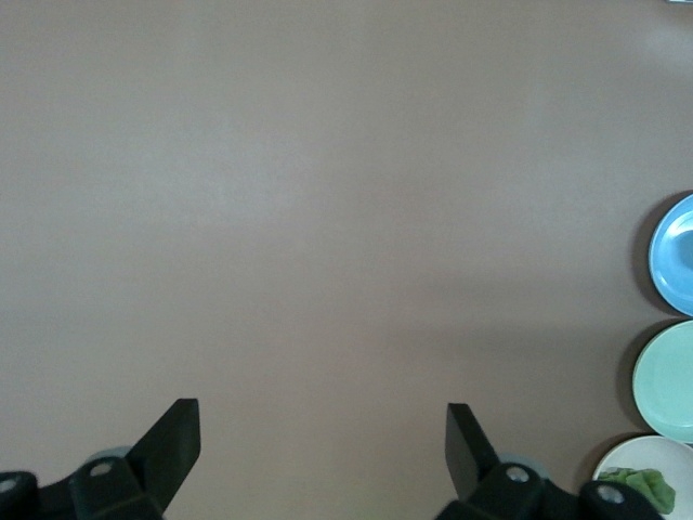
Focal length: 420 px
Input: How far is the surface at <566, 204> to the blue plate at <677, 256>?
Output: 19.0 cm
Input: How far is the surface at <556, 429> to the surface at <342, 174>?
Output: 53.2 cm
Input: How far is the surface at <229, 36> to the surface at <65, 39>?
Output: 24.2 cm
